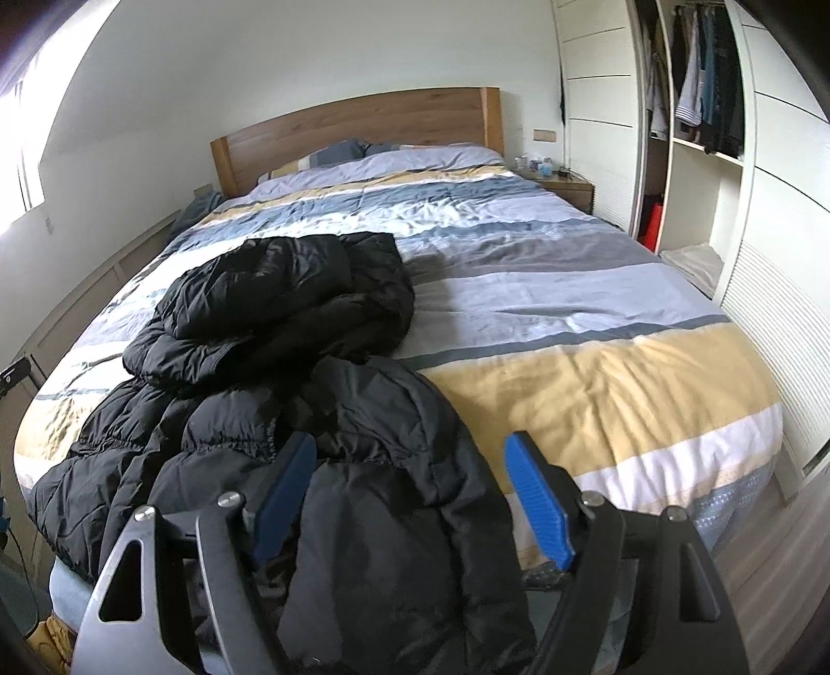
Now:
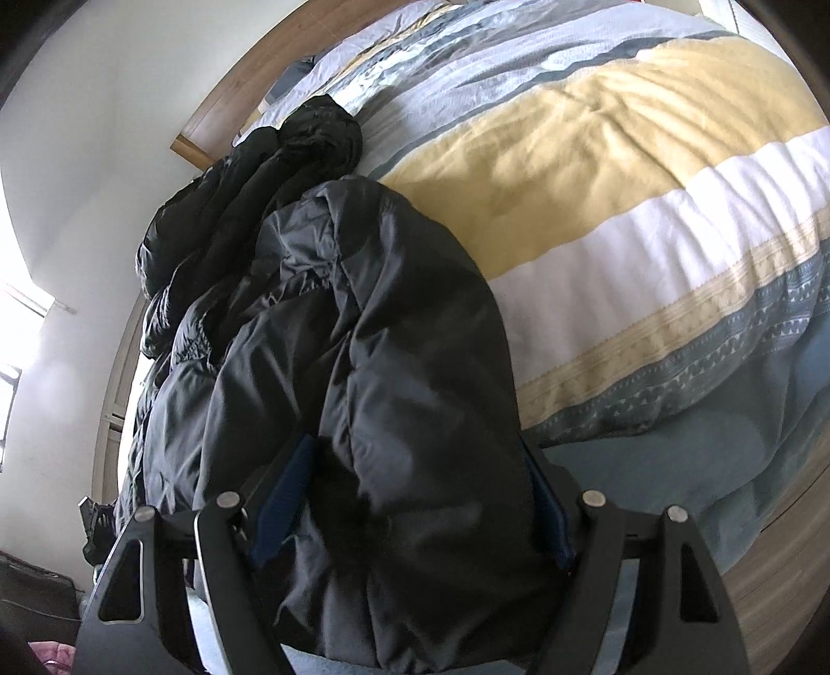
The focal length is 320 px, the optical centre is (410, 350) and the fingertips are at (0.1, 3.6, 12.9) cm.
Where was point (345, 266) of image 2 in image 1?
[434, 469]
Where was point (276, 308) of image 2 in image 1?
[366, 469]
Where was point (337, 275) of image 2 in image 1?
[426, 471]
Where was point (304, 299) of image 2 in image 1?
[385, 470]
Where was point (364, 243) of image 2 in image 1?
[446, 457]
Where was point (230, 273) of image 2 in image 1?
[276, 377]
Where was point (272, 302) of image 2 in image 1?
[344, 451]
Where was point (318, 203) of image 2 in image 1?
[404, 396]
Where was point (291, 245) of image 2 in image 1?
[373, 415]
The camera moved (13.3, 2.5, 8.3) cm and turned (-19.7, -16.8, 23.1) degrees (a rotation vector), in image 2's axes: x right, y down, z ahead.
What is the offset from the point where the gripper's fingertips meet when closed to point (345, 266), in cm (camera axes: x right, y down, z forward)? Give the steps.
Same point in image 1: (434, 469)
Lens distortion: small
Corrected for the turn = (434, 469) rotated by (19.7, 16.8, -23.1) degrees = (552, 322)
Parallax in x = 552 - 345 = 207 px
Pixels from centre = 552 - 410 = 142 px
Depth = (focal length × move right - pixels from centre × move ahead) / parallax = (320 × 13.3 - 142 × 8.3) / 207 = (4256 - 1178.6) / 207 = 3077.4 / 207 = 14.9 cm
Right of the camera ≈ -3.1 cm
Down from the camera ≈ -4.1 cm
Offset = (right, down, depth) - fingertips = (-3.1, -4.1, 14.9) - (0.1, 3.6, 12.9) = (-3.2, -7.7, 2.0) cm
Would closing now pinch that exact spot? no
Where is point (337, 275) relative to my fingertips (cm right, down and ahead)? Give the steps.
Same point in image 1: (426, 471)
Lens distortion: small
Corrected for the turn = (426, 471) rotated by (19.7, 16.8, -23.1) degrees = (545, 327)
Parallax in x = 545 - 337 = 208 px
Pixels from centre = 545 - 410 = 135 px
Depth = (focal length × move right - pixels from centre × move ahead) / parallax = (320 × 13.3 - 135 × 8.3) / 208 = (4256 - 1120.5) / 208 = 3135.5 / 208 = 15.1 cm
Right of the camera ≈ -3.6 cm
Down from the camera ≈ -3.7 cm
Offset = (right, down, depth) - fingertips = (-3.6, -3.7, 15.1) - (0.1, 3.6, 12.9) = (-3.7, -7.3, 2.2) cm
Would closing now pinch that exact spot? no
